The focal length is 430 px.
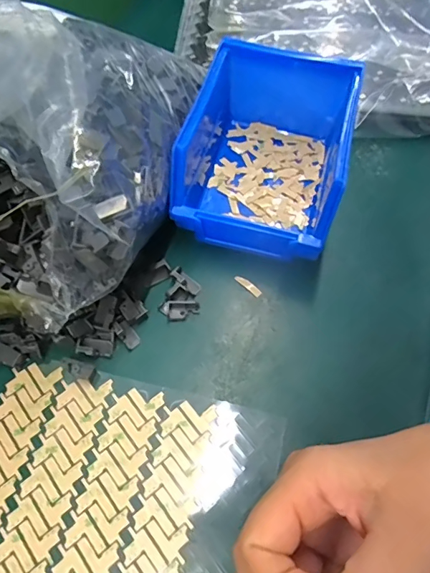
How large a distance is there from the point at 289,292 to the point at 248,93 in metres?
0.171

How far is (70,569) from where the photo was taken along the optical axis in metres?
0.227

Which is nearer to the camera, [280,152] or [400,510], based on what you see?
[400,510]

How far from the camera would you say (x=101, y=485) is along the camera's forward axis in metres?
0.245

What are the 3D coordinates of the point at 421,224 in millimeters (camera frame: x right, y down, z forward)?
(155, -47, 325)

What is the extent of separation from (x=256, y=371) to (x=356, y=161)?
0.199m

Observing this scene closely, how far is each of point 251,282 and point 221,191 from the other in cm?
8.1

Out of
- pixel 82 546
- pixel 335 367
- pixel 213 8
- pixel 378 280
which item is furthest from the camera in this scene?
pixel 213 8

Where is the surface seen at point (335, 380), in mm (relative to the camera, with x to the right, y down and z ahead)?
(75, 59, 271)

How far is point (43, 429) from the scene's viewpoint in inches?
10.19

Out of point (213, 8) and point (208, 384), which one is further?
point (213, 8)

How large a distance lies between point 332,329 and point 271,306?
0.143ft

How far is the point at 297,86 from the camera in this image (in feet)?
1.096

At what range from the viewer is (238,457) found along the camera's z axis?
0.827 ft

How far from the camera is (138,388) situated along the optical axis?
0.889 ft

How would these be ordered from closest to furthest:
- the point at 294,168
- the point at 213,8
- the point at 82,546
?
the point at 82,546 < the point at 294,168 < the point at 213,8

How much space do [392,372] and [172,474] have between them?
0.486ft

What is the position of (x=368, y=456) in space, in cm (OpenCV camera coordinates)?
(6.1, 6.8, 17.2)

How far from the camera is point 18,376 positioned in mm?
273

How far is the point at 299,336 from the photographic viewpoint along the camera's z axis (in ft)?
0.940

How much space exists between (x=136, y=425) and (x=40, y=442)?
5.7 cm

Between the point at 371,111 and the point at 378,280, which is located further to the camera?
the point at 371,111

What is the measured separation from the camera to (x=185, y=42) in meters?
0.404
